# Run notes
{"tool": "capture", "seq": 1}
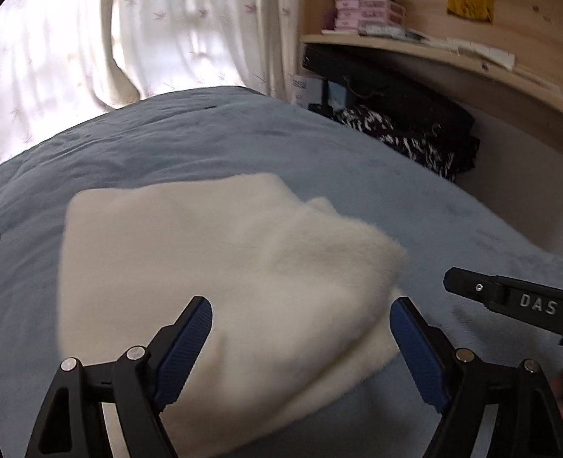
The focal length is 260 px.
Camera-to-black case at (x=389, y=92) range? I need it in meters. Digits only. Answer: 0.773
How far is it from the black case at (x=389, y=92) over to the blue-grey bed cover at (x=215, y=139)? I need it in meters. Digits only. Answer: 0.628
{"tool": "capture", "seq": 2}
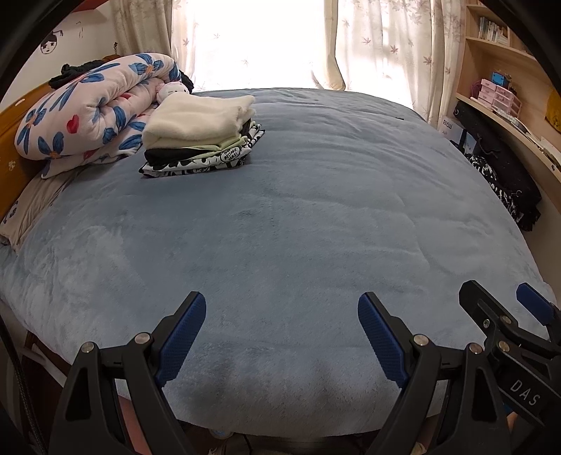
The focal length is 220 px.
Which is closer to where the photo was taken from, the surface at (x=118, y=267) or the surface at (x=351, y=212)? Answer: surface at (x=118, y=267)
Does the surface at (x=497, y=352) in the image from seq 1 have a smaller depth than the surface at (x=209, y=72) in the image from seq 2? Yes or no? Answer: yes
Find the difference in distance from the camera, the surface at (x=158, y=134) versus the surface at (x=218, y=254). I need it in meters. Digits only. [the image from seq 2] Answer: 0.101
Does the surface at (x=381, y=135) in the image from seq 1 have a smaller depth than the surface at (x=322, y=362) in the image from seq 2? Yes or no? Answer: no
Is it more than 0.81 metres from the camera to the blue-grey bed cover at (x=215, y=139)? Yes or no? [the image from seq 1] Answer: no
